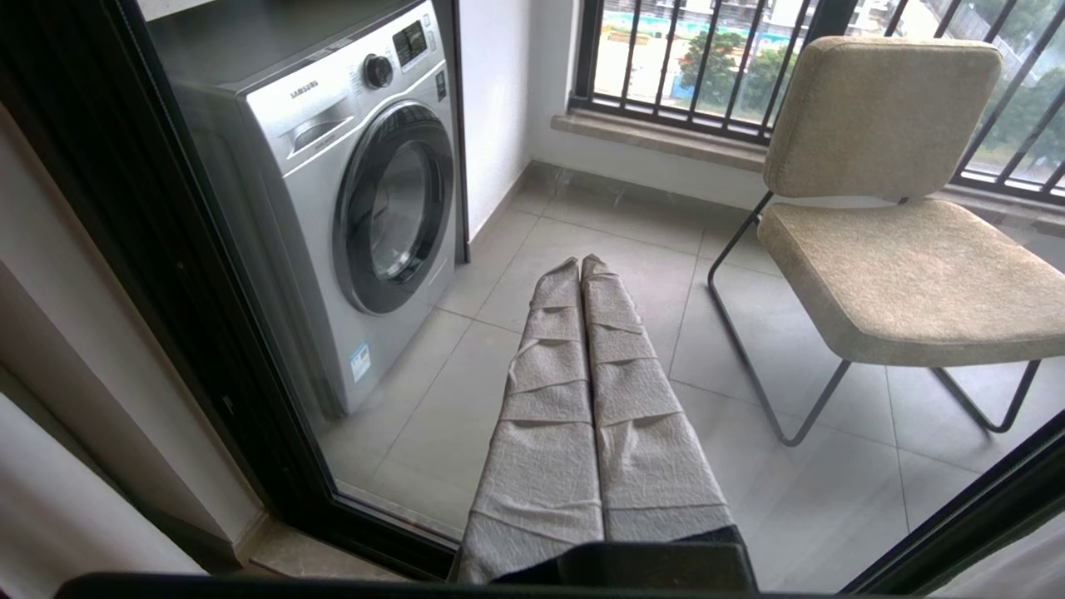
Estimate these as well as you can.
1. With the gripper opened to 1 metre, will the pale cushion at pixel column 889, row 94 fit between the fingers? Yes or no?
Yes
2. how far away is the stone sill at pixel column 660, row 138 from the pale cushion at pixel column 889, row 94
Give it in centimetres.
72.9 centimetres
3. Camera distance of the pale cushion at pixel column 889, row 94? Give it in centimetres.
128.3 centimetres
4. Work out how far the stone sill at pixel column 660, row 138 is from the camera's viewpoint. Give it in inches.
74.0 inches
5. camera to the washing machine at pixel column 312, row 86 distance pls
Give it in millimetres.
870 millimetres
